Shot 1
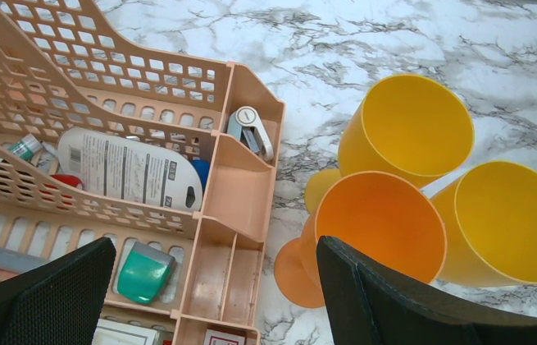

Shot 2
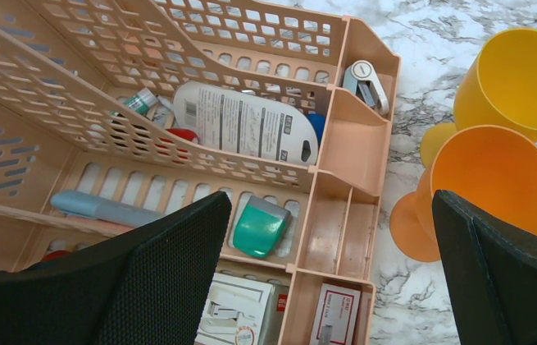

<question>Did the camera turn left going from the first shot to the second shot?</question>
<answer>yes</answer>
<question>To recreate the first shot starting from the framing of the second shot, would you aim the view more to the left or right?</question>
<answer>right</answer>
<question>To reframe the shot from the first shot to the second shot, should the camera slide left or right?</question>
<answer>left</answer>
